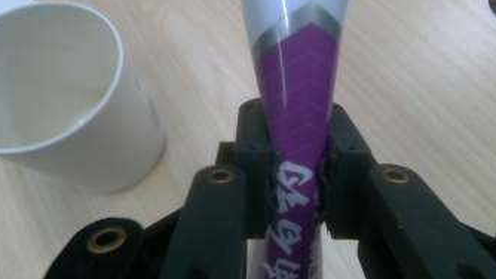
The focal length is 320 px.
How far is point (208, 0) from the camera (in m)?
0.284
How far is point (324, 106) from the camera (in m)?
0.077
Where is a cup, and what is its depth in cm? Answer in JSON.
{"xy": [49, 106], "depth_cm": 19.9}
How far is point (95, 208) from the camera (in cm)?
20.3
